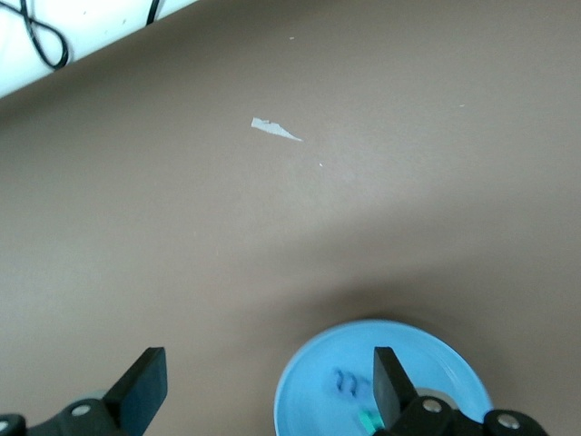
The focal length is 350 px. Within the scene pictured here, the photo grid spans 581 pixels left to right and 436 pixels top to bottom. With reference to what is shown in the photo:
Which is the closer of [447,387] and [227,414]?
[447,387]

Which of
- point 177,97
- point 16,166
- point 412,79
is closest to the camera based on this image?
point 412,79

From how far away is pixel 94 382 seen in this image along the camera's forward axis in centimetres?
40.0

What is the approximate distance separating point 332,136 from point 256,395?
0.28 meters

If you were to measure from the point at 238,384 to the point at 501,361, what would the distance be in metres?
0.26

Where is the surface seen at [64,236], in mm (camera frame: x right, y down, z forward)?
(-257, 16, 392)

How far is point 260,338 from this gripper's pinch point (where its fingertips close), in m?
0.21

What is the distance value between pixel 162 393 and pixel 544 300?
1.078 ft

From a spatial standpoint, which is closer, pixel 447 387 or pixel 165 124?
pixel 447 387

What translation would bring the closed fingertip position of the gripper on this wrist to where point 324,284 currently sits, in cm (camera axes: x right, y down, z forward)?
(4.1, 0.0, 18.3)

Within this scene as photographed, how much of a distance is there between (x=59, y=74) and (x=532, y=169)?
484mm

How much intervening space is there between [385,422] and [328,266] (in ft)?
0.71

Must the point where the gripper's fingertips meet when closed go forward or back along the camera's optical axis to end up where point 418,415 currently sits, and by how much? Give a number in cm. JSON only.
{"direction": "back", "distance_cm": 6.4}

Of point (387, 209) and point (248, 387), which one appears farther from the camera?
point (248, 387)

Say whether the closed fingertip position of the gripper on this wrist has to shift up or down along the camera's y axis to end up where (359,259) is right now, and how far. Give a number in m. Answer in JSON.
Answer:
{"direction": "up", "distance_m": 0.026}

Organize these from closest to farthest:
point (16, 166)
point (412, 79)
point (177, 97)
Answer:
point (412, 79) < point (177, 97) < point (16, 166)

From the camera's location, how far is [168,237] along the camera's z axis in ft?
1.22

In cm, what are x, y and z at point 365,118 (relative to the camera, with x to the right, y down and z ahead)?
(6.7, -9.7, 32.8)

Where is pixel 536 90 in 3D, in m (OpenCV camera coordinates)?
(0.211, -0.114, 0.303)

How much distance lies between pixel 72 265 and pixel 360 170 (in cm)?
33.4

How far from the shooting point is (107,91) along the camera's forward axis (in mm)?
369

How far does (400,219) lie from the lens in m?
0.33

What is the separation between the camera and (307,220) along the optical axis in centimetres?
34.5

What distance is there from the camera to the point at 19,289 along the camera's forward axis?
40.8 centimetres

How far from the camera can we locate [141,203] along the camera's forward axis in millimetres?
373

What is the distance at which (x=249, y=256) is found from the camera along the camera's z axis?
0.36m

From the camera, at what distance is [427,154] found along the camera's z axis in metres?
0.32
